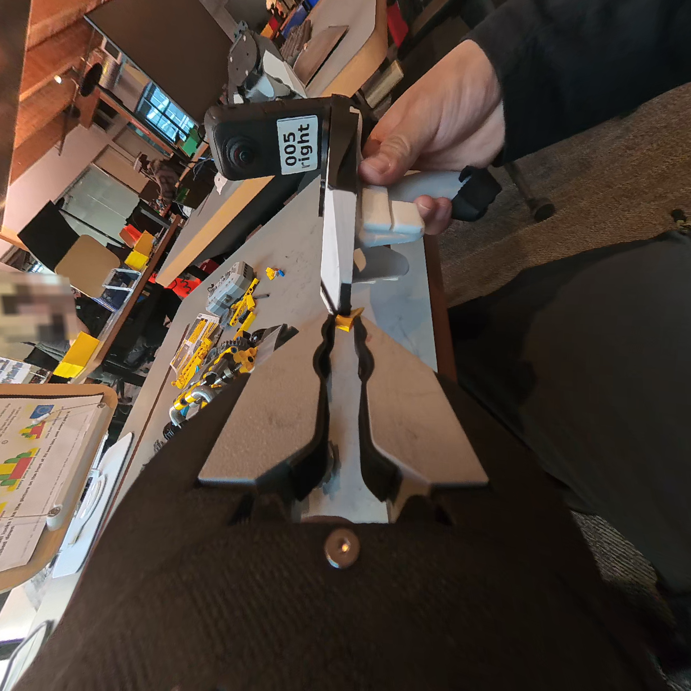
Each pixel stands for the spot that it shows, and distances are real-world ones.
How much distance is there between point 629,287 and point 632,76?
13.3cm

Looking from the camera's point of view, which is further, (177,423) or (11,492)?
(11,492)

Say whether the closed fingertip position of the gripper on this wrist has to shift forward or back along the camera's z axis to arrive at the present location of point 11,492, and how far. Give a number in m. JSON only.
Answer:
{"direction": "forward", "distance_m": 0.263}

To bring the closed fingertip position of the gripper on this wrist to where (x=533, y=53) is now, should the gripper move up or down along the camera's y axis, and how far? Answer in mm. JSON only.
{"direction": "up", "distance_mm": 160}

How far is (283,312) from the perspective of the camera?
37.5cm

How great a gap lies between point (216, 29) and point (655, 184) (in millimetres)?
1565

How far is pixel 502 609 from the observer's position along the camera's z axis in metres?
0.043

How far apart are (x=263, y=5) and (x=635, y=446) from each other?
695.9 cm

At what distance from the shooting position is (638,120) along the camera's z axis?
0.875 m

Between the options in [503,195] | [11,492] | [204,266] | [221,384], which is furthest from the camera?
[204,266]

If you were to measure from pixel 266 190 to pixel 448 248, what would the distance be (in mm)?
827

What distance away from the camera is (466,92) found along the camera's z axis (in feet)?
0.595

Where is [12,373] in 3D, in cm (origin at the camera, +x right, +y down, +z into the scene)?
(-358.3, 30.0, 312.2)

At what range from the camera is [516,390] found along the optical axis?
0.248 m

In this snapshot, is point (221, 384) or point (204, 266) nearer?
point (221, 384)

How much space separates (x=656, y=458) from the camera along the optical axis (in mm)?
175

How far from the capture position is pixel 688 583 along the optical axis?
0.160 metres

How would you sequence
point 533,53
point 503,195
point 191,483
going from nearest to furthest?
1. point 191,483
2. point 533,53
3. point 503,195

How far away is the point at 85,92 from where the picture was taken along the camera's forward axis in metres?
3.621

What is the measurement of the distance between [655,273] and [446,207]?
0.160 meters

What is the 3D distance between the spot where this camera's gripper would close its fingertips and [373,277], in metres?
0.048

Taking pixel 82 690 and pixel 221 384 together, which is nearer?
pixel 82 690

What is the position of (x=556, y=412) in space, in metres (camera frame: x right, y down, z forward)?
(0.161, 0.051, 0.221)

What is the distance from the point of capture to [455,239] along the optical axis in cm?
116.0

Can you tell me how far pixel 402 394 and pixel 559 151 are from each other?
1368mm

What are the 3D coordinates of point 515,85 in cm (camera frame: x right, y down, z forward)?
(10.7, -16.3, 18.2)

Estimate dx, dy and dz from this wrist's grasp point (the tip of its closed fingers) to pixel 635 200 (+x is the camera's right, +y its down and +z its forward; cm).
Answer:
(78.4, -37.8, 63.3)
